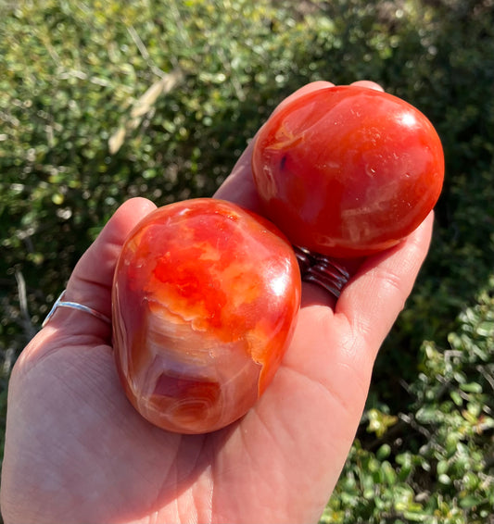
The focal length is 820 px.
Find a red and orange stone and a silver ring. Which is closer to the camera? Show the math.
Red and orange stone: at (203, 313), depth ≈ 20.5 cm
Silver ring: at (74, 306), depth ≈ 24.0 cm
Comparison: 20.5 < 24.0
Closer: red and orange stone
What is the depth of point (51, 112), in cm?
30.9
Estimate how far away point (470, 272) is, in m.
0.290
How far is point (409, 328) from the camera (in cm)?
28.7
